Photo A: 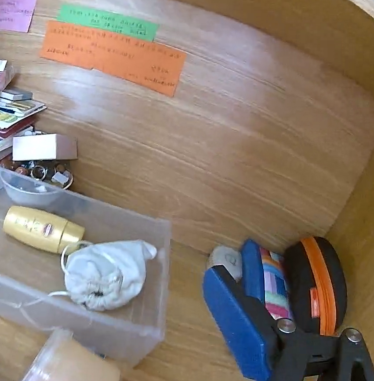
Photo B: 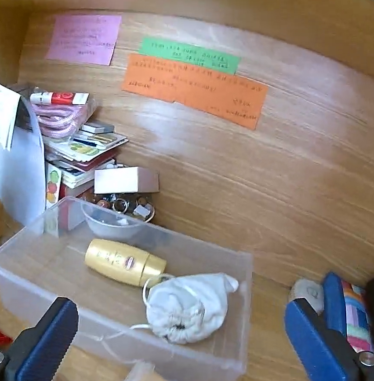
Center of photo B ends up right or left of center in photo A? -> left
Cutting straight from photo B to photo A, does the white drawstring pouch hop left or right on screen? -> left
